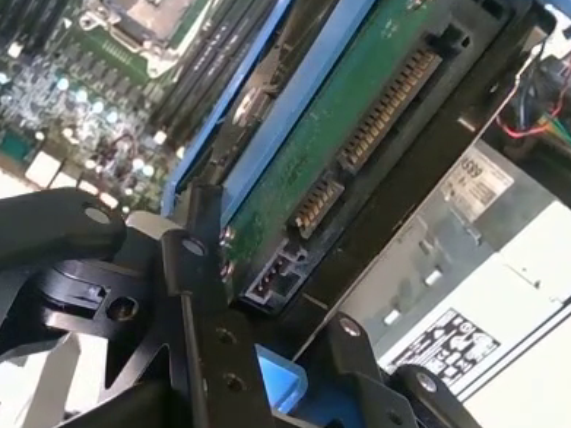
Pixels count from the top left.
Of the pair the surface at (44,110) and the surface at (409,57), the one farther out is the surface at (44,110).
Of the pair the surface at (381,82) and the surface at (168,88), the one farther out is the surface at (168,88).
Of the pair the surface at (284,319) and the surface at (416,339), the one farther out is the surface at (416,339).
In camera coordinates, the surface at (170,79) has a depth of 43.3 centimetres.
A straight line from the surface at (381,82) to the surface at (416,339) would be 28.8 centimetres long.
